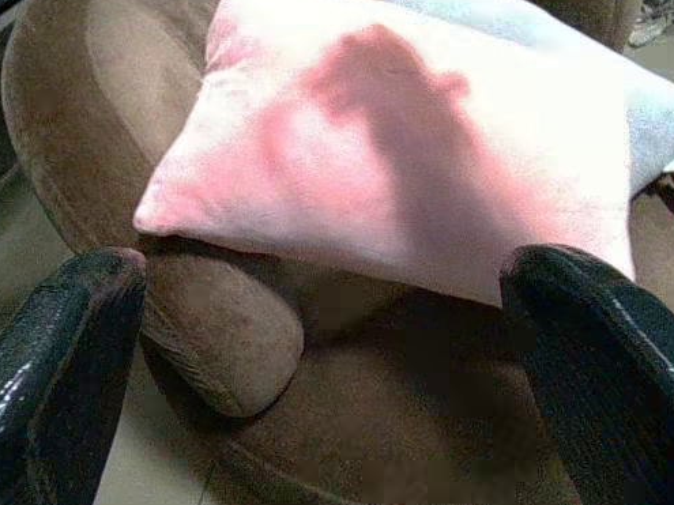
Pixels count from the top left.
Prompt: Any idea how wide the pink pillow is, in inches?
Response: about 9.1 inches

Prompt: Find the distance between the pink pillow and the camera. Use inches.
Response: about 16.9 inches

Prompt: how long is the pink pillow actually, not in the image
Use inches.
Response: about 14.3 inches

